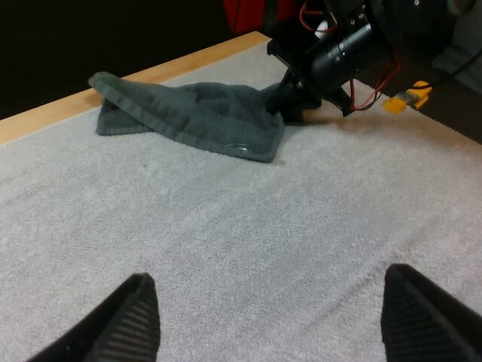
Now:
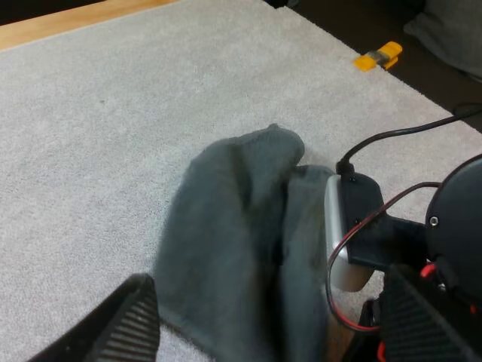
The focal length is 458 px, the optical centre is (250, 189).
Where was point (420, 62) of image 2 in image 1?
[452, 95]
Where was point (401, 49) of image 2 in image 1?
[430, 87]
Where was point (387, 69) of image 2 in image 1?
[418, 108]
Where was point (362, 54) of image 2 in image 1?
[391, 97]
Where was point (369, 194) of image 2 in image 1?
moved
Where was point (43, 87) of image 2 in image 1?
[90, 156]
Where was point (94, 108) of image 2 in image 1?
[137, 173]
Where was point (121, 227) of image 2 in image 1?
[168, 286]
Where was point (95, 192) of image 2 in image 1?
[142, 253]
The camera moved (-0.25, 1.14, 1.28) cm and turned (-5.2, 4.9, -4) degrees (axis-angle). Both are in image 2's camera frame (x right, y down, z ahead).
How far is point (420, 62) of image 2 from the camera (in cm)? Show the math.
In image 1: (452, 95)
Lens distortion: small
With the camera's turn undone = (452, 95) rotated by (5.2, -4.9, 4) degrees = (418, 68)
Parallax in y = 68 - 62 = 6 px, too small to triangulate
Depth ~ 123.2 cm
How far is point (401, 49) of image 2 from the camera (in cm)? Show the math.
In image 1: (430, 87)
Lens distortion: small
With the camera's turn undone = (430, 87) rotated by (5.2, -4.9, 4) degrees = (398, 58)
Parallax in y = 58 - 49 = 9 px, too small to triangulate
Depth ~ 77.5 cm
